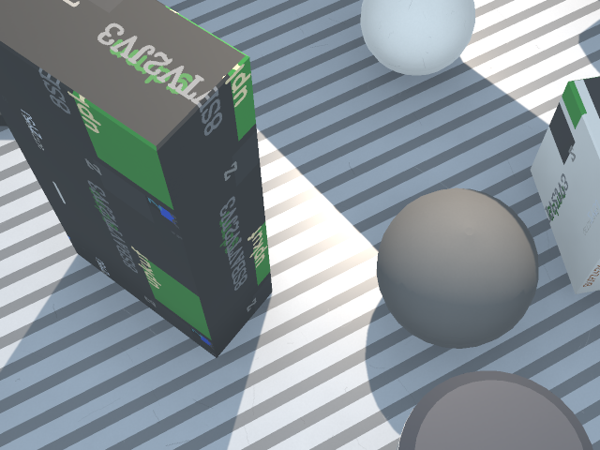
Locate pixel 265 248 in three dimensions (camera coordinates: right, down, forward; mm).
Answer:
(-14, 10, 353)

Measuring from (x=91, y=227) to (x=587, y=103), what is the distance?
0.679ft

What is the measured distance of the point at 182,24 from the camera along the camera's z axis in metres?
0.251

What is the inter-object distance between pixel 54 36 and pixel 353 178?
20.1 cm

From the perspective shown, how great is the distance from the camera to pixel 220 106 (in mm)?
249

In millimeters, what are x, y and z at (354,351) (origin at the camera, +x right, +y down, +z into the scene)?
(24, 55, 383)

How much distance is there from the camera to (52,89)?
0.819 ft

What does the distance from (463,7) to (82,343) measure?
0.772ft

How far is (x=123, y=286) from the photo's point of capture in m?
0.394

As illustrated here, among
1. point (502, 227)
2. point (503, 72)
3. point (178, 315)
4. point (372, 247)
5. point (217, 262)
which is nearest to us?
point (217, 262)

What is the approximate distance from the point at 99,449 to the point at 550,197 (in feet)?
0.755

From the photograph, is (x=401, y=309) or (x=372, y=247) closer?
(x=401, y=309)

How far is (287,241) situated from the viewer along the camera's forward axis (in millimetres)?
408

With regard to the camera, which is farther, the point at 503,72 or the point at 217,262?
the point at 503,72

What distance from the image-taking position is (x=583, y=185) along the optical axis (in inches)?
14.32

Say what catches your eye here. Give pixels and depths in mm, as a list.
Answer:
- ball (457,268): 331 mm

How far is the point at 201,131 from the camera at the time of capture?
9.74 inches

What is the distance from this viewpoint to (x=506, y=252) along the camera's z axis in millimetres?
335
